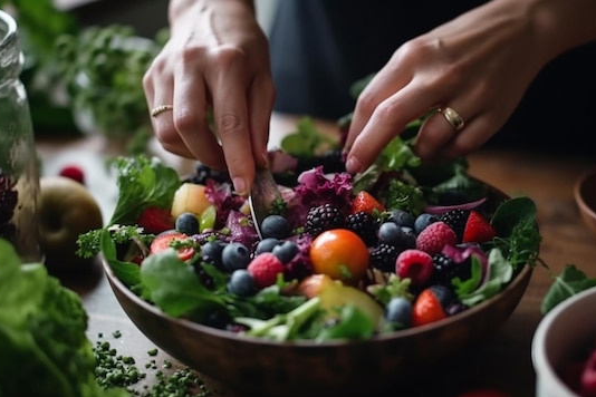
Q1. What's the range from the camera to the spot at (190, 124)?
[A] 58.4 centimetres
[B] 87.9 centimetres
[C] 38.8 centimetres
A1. B

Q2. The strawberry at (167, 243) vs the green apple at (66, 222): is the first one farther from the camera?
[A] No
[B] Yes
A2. A

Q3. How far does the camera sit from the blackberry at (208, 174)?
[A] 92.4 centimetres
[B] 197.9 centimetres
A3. A

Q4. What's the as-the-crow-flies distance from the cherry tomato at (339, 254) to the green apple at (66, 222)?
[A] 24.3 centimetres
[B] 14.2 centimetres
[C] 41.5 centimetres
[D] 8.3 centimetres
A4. A

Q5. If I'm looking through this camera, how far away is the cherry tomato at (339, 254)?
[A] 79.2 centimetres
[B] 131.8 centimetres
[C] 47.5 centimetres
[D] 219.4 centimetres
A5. A

